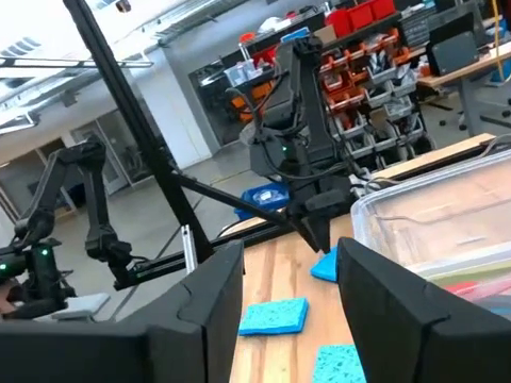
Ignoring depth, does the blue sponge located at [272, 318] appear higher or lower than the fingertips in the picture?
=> Lower
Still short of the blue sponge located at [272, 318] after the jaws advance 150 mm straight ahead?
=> Yep
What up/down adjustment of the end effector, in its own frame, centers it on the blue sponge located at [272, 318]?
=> 308 mm down
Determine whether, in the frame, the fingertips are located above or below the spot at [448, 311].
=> Above
